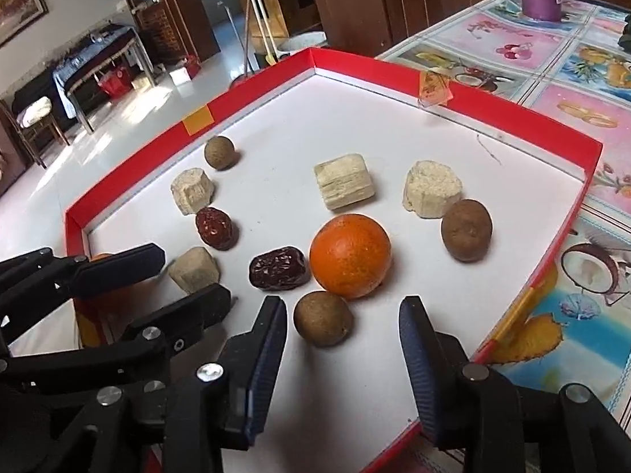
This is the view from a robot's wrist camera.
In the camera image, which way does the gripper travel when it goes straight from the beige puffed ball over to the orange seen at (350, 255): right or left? right
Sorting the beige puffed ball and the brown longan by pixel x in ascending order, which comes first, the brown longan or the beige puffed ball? the beige puffed ball
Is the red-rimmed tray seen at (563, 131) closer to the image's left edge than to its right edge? no
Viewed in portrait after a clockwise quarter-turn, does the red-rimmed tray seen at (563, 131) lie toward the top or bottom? bottom
